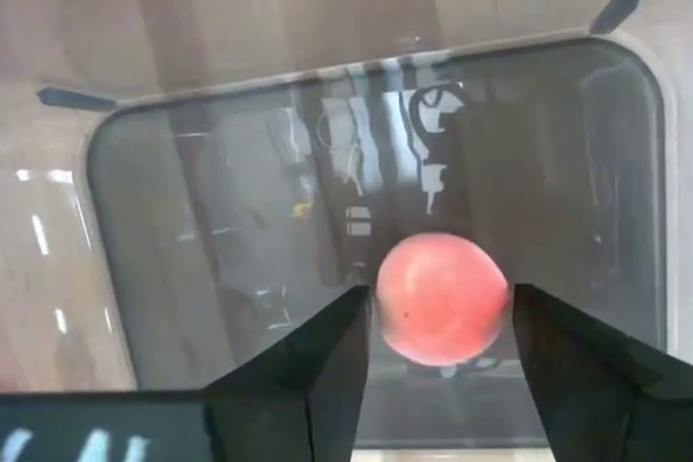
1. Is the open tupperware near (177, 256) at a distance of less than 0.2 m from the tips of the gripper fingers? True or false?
True
